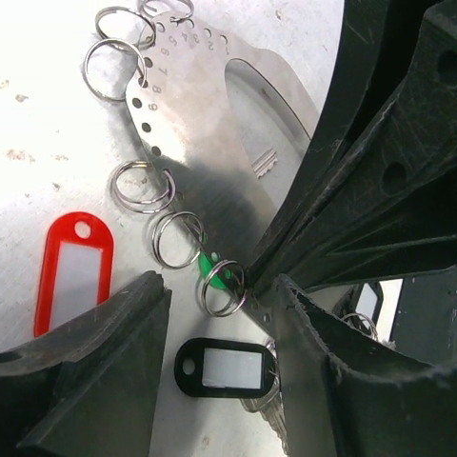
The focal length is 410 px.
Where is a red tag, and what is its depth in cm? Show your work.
Location: (76, 262)
Opposite edges: (41, 272), (110, 280)
Span in the image = √((110 - 41)² + (280 - 272)²) = 69 px
Physical span ≈ 2.2 cm
Depth = focal length × physical span / span in the image = 410 × 2.2 / 69 = 13.1 cm
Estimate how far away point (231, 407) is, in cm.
16.4
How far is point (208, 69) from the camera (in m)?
0.19
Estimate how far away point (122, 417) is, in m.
0.09
